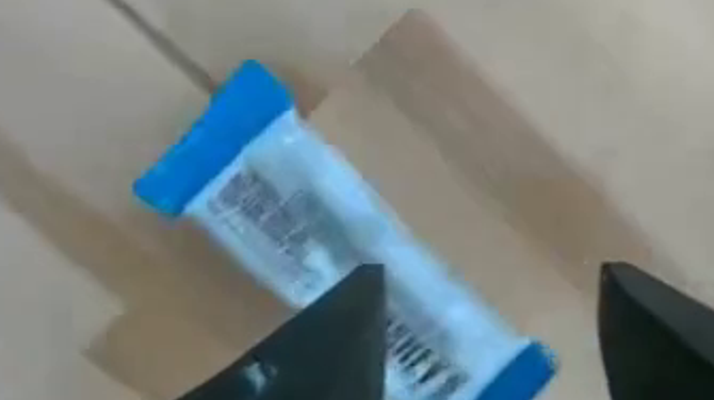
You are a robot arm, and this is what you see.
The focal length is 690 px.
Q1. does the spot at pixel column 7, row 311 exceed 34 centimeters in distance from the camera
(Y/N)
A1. N.

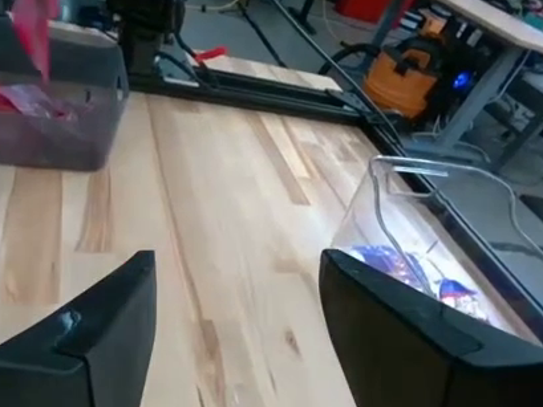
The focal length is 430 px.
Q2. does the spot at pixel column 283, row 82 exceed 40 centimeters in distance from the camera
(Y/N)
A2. Y.

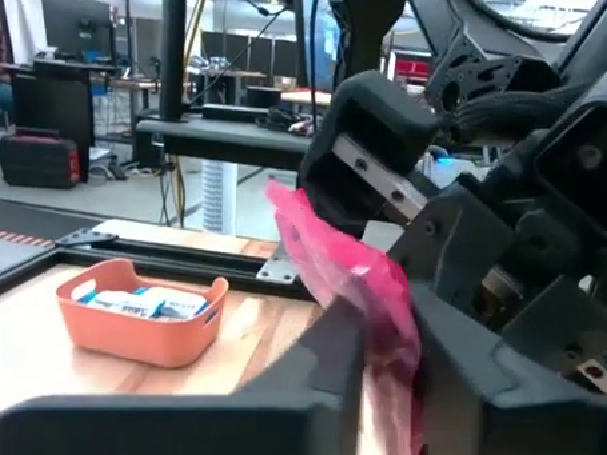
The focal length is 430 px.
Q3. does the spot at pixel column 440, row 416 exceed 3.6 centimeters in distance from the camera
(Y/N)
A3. Y.

